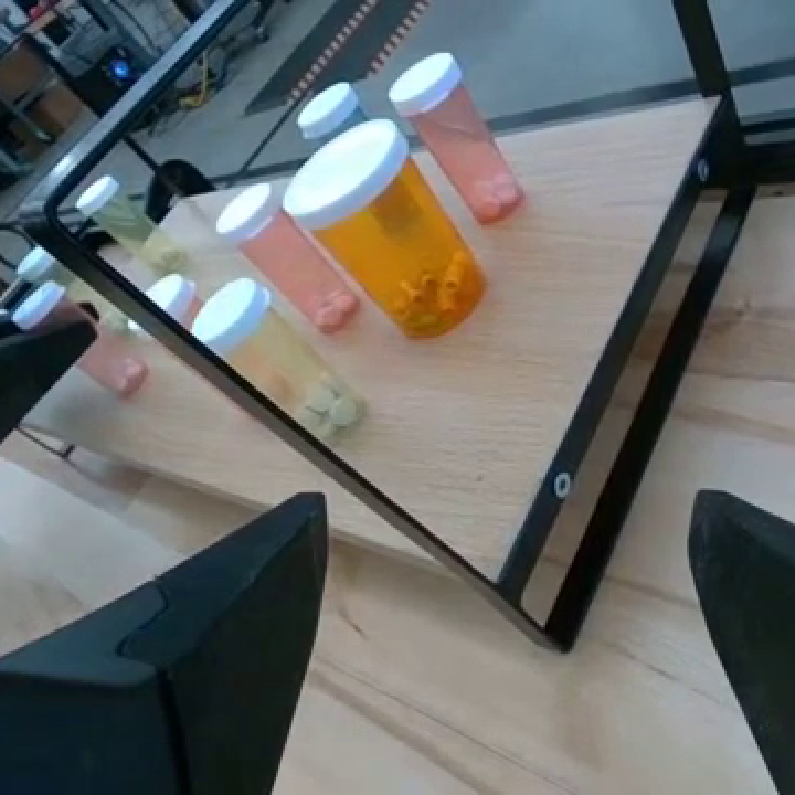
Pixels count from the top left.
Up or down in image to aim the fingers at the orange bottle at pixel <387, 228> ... up
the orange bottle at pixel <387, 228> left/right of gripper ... left
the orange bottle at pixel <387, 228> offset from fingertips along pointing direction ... 120 mm
